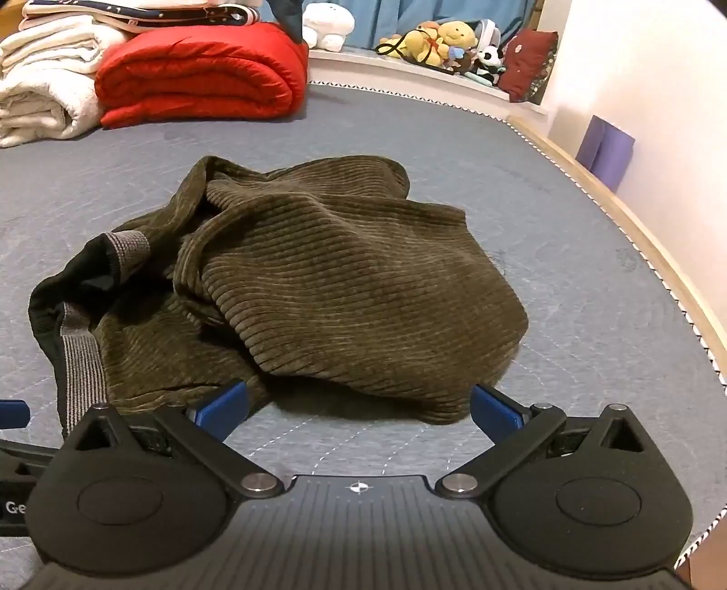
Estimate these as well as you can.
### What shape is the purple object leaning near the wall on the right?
Flat-sided and roughly rectangular

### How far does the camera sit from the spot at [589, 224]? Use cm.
65.3 cm.

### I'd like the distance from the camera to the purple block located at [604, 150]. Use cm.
96.3 cm.

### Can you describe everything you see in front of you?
A rumpled brown ribbed garment or cloth lies on a grey quilted surface in front of my black and blue gripper. Behind it are folded bedding, including a bright red piece, and a ledge with plush toys in front of a blue curtain. A purple object leans by the pale wall on the right.

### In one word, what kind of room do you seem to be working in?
Bedroom

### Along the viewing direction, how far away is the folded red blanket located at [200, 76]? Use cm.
64.6 cm.

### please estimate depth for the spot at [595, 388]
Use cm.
31.6 cm.

